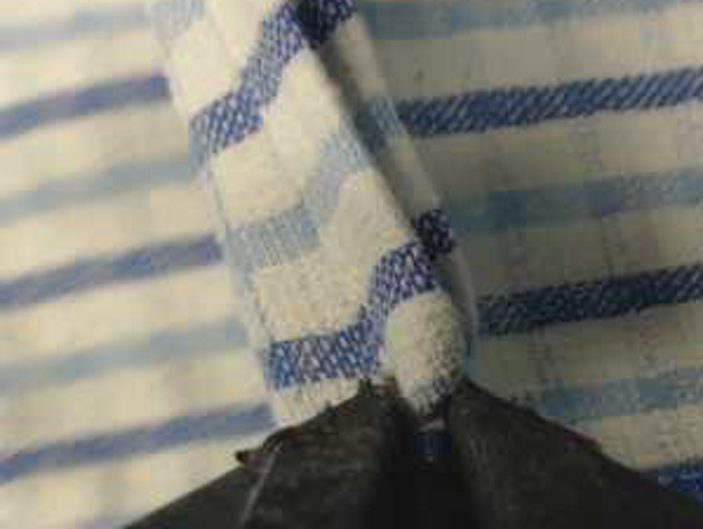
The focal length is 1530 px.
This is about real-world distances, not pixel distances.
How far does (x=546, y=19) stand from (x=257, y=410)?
0.070 m

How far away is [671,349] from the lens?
8.09 inches

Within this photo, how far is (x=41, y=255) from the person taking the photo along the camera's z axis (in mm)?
228

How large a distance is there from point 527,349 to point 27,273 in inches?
2.99

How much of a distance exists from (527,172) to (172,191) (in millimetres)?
53

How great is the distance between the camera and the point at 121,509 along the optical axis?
220mm

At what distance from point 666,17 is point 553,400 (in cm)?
5.7

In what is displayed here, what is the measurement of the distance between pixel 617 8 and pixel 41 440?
0.104 metres

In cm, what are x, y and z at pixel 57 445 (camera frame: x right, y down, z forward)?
(-4.3, 2.7, 22.3)

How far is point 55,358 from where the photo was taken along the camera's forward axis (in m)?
0.225

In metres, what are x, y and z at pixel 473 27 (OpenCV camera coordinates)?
(0.018, -0.034, 0.220)

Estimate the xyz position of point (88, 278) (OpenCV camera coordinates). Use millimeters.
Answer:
(-39, 2, 226)

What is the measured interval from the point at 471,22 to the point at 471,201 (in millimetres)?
27

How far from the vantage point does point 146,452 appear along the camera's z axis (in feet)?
0.726

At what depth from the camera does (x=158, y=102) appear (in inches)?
9.05

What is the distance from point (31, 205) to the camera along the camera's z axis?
0.230 m

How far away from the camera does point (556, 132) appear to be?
21.4 centimetres

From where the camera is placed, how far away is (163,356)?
0.732ft
